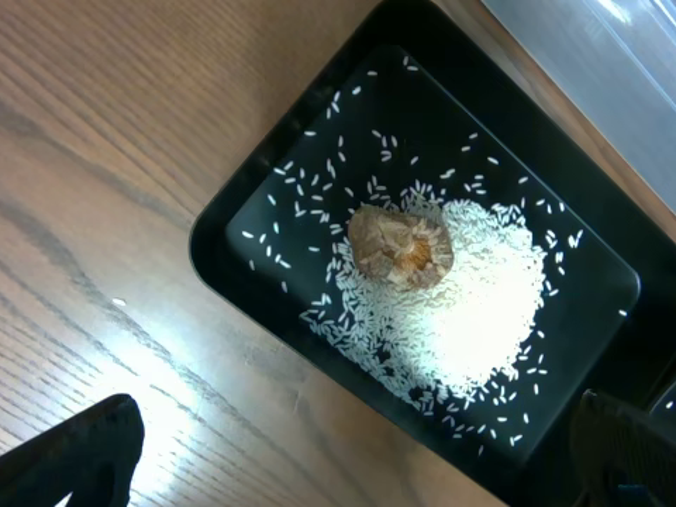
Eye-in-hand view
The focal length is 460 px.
Tell me the sideways distance I'd have to cover to line up with the shallow black tray near [441, 100]. Answer in mm. Digits only. Count right as positive. 51
In the gripper's own coordinates, how far up or down is the shallow black tray near [441, 100] from its approach axis, in mm? Digits only. Count down as positive. -33
From the tips of the fingers, how far forward along the approach axis is the shallow black tray near [441, 100], in mm? Digits only. 223
